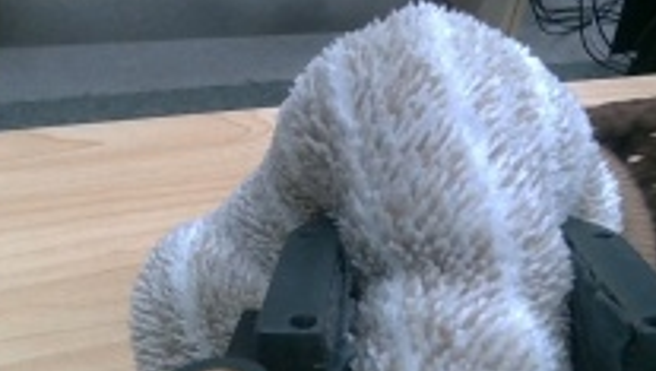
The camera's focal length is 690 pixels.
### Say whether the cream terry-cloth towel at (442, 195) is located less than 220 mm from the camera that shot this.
Yes.

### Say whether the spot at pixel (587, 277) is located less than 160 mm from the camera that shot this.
Yes.

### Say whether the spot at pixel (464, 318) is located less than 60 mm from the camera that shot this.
No.

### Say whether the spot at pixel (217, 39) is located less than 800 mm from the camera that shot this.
No.

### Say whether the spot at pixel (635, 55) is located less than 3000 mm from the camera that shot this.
Yes.

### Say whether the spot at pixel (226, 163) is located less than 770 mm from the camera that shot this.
Yes.

